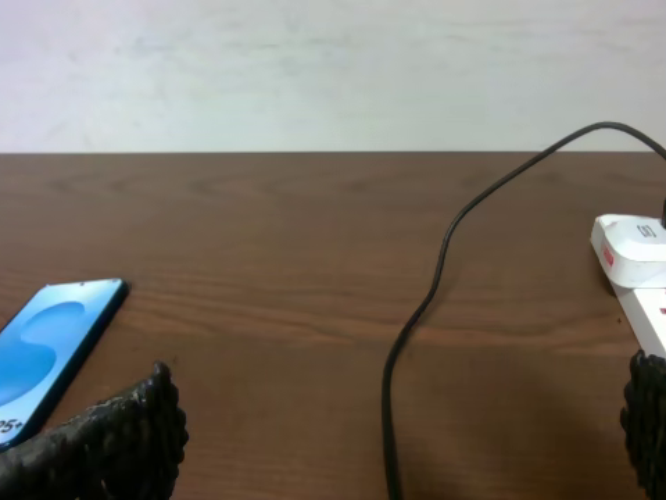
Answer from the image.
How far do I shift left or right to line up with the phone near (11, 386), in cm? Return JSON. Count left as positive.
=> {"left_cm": 25.2}
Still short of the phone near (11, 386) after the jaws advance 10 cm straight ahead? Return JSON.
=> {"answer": true}
